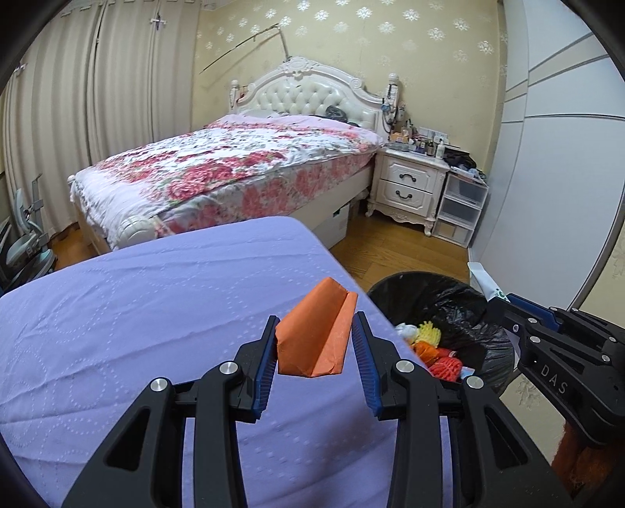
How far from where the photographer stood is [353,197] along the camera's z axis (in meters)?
1.534

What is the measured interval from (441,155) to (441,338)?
1.614 m

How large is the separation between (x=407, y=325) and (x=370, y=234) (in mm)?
1274

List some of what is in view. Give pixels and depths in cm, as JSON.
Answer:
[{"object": "floral cover", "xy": [234, 164], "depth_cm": 66.9}, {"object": "bin", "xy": [449, 301], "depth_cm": 40.0}, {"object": "purple-covered table", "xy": [156, 312], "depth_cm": 21.2}, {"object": "folded orange paper", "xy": [314, 332], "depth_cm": 10.9}, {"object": "white nightstand", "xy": [410, 187], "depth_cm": 155.5}]

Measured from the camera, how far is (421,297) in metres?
0.426

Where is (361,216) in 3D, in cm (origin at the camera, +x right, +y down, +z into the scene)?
(35.4, -36.3, 183.2)

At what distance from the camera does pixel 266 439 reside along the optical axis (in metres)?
0.131

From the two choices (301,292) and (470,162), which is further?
(470,162)

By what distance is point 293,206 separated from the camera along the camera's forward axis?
2.999 ft

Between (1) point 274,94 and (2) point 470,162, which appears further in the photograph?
(1) point 274,94

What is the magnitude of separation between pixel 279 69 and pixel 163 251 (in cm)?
244.5

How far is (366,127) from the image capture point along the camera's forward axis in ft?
5.825

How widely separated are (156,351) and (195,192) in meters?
0.452

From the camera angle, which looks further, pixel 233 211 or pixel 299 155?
pixel 299 155

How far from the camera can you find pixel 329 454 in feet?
0.410

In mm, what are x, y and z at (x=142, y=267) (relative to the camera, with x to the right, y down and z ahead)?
(-238, 6, 267)

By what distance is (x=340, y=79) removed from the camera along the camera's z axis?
1.642 m

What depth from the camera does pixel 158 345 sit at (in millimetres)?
181
